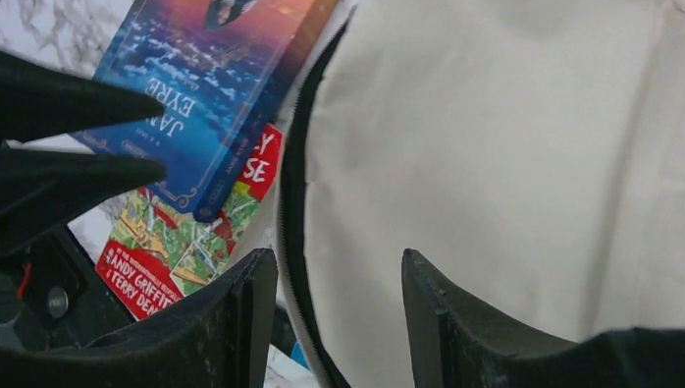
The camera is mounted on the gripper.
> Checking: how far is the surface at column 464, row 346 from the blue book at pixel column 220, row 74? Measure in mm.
Close to 297 mm.
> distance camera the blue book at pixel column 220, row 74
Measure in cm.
Depth: 31.8 cm.
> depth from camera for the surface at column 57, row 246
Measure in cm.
About 42.9 cm.
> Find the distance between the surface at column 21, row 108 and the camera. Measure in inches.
Its depth is about 6.6 in.
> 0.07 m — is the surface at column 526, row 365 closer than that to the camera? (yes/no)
Yes.
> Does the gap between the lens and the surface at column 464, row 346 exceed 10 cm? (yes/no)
No.
